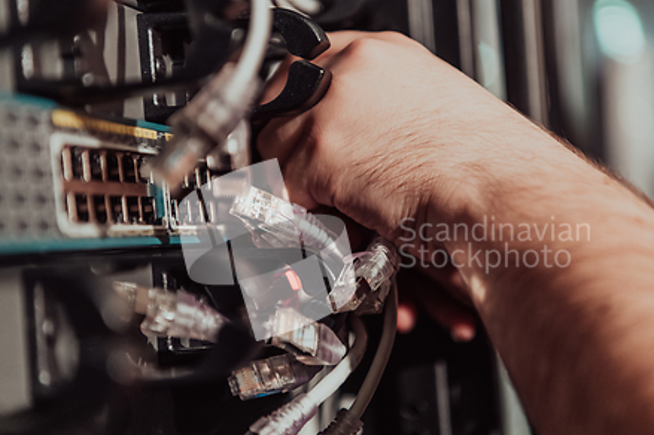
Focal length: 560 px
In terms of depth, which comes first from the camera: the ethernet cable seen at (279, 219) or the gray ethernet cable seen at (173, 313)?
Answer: The gray ethernet cable is closer.
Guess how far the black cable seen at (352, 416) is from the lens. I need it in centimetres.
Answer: Approximately 24.7cm.
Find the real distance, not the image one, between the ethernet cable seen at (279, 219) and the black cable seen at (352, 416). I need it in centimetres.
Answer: Around 9.3cm.
